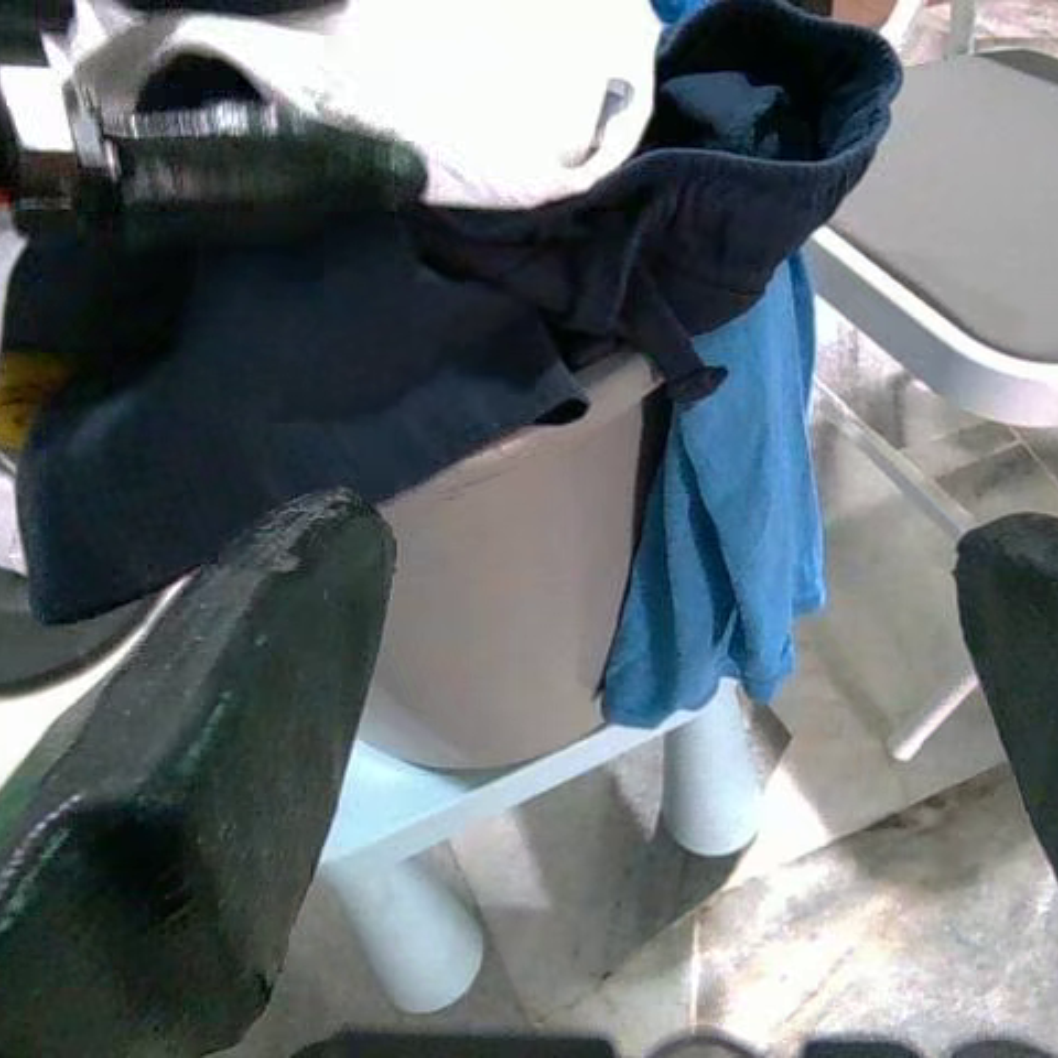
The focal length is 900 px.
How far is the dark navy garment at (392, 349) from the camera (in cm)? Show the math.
True size: about 28.2 cm
Edge pixels: (20, 526), (888, 114)
Apparent size = sqrt((888 - 20)^2 + (526 - 114)^2) = 961 px
Depth = focal length * true size / apparent size = 900 * 28.2 / 961 = 26.4 cm
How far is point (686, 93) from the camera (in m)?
0.295
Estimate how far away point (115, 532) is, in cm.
24.5
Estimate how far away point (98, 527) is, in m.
0.244
